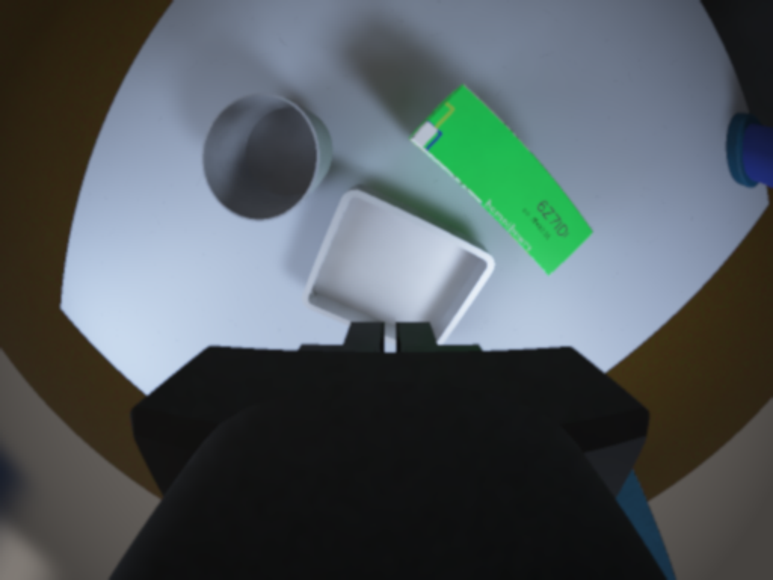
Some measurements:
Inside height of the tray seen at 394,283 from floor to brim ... 2 centimeters
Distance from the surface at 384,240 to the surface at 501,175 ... 12 centimeters
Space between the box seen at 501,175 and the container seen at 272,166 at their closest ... 5 centimeters
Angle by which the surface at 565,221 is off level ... 0 deg
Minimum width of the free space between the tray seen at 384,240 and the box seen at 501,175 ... 2 centimeters
